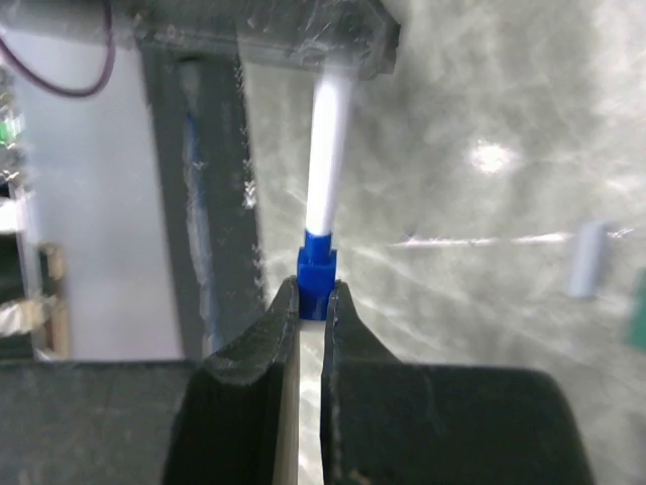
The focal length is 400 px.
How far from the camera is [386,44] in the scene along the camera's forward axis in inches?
3.74

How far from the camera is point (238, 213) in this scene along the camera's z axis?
0.960ft

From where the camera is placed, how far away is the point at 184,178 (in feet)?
1.067

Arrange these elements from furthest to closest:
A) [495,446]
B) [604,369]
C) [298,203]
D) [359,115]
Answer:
1. [298,203]
2. [359,115]
3. [604,369]
4. [495,446]

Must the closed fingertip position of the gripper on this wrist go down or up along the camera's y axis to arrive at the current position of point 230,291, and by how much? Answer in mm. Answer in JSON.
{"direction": "down", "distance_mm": 21}

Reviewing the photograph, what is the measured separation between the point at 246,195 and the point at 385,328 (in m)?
0.137

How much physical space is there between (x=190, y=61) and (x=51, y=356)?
0.500 metres

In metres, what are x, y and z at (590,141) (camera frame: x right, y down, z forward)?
(0.104, -0.039, 0.156)

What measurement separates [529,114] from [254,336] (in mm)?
150

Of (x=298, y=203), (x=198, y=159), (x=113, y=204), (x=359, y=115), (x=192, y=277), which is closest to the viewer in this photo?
(x=359, y=115)

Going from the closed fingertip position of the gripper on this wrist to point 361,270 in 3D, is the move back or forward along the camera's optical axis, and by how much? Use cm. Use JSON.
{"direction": "forward", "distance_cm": 8.3}

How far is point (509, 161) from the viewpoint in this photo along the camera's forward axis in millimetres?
176

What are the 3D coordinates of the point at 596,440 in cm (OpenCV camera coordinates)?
(11.3, 8.5, 16.7)

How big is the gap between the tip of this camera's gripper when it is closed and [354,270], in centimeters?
8.8

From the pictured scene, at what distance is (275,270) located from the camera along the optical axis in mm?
278

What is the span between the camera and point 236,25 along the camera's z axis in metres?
0.092

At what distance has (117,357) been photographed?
17.80 inches

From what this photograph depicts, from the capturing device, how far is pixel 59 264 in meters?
0.529

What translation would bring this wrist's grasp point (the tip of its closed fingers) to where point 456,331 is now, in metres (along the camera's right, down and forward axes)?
(0.069, 0.028, 0.051)

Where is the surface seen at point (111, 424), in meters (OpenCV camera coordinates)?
(-0.017, 0.014, 0.031)

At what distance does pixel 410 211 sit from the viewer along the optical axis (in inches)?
8.22

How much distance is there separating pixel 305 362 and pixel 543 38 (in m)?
0.160

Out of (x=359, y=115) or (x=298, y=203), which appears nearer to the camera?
(x=359, y=115)

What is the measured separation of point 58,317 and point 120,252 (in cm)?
22.3

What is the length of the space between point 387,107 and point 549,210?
95 mm

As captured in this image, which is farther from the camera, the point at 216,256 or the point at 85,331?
the point at 85,331
